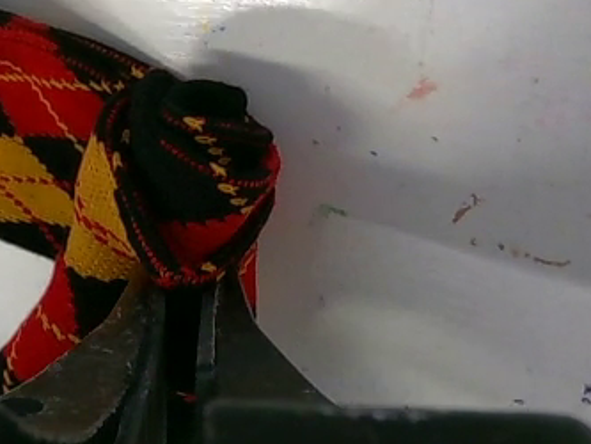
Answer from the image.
(1) ok so the point at (x=403, y=141) and the point at (x=153, y=407), which one is further away from the camera in this shot
Solution: point at (x=403, y=141)
(2) How far is the point at (x=98, y=185) from me, looking through this camera, in m? Roughly is fine.
Solution: 0.13
(3) Give me the depth of the point at (x=68, y=288). (Unit: m) Roughly is fine.
Solution: 0.15
